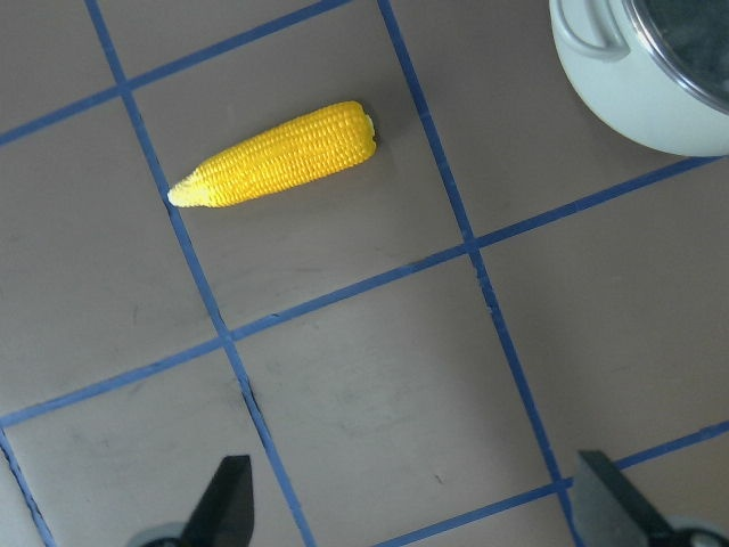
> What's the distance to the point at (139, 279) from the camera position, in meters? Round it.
about 0.48 m
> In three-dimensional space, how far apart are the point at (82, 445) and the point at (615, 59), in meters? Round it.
about 0.55 m
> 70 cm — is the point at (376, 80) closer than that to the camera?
yes
